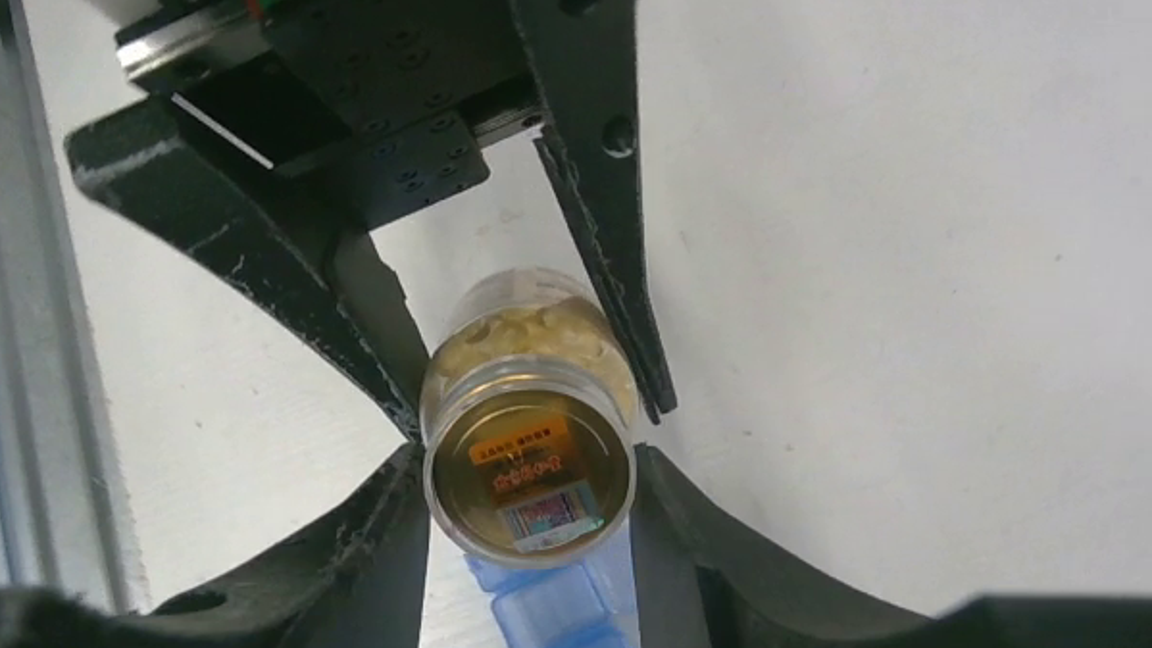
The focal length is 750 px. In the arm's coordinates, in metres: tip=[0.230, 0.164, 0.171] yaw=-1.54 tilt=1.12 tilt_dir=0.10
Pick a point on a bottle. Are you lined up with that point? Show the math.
Bottle: pixel (529, 398)
Going straight down, the gripper lands at: (532, 463)
Gap right in the image ~ 0.002 m
Gap up in the image ~ 0.010 m
Image right, in the arm's axes = (cos(yaw), sin(yaw)) = (cos(-1.54), sin(-1.54)) = (0.031, -1.000)
Image up, in the arm's axes = (-sin(yaw), cos(yaw)) = (1.000, 0.031)
Move = gap right * image right + gap up * image up = 0.002 * (0.031, -1.000) + 0.010 * (1.000, 0.031) = (0.010, -0.002) m
Goal = tip + move = (0.230, 0.164) + (0.010, -0.002) = (0.240, 0.162) m
Length of the move = sqrt(0.010**2 + (-0.002)**2) = 0.010 m
Lined up (within 0.02 m)? 0.010 < 0.02, so yes
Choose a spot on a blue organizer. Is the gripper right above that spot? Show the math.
Blue organizer: pixel (568, 620)
Going straight down, the gripper lands at: (532, 463)
Gap right in the image ~ -0.006 m, after correcting for the viewing angle (in raw pixels, the point is right of the landing spot)
Gap up in the image ~ -0.041 m
Image right, in the arm's axes = (cos(yaw), sin(yaw)) = (cos(-1.54), sin(-1.54)) = (0.031, -1.000)
Image up, in the arm's axes = (-sin(yaw), cos(yaw)) = (1.000, 0.031)
Move = gap right * image right + gap up * image up = -0.006 * (0.031, -1.000) + (-0.041) * (1.000, 0.031) = (-0.041, 0.005) m
Goal = tip + move = (0.230, 0.164) + (-0.041, 0.005) = (0.189, 0.169) m
Length of the move = sqrt((-0.041)**2 + 0.005**2) = 0.041 m
Lined up (within 0.02 m)? 0.041 >= 0.02, so no
